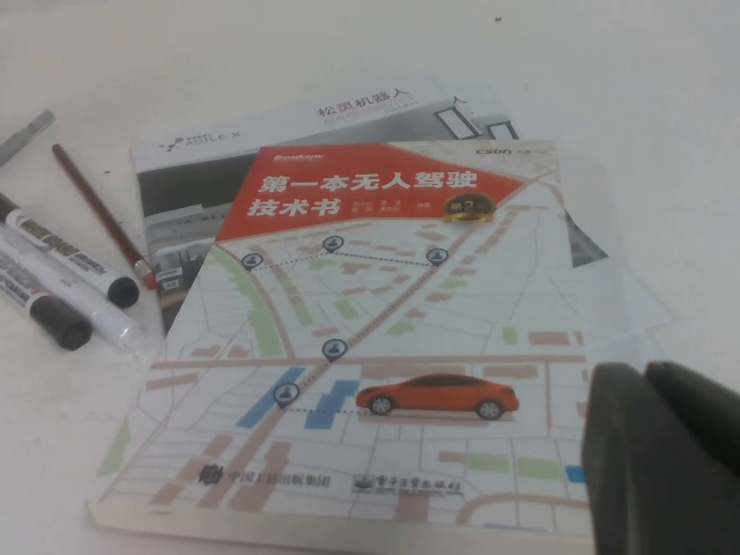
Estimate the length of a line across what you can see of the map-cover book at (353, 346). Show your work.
Actual size ≈ 18.3 cm
Endpoints: (163, 346), (582, 346)
Size in the image = 582 − 163 = 419 px
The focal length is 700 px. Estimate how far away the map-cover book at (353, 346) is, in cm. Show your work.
Depth = focal length × actual size ÷ size in the image = 700 × 18.3 ÷ 419 = 30.6 cm
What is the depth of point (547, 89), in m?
0.489
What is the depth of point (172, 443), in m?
0.277
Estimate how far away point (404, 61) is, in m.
0.555
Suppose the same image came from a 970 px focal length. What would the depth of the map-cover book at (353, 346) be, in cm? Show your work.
Depth = focal length × actual size ÷ size in the image = 970 × 18.3 ÷ 419 = 42.4 cm
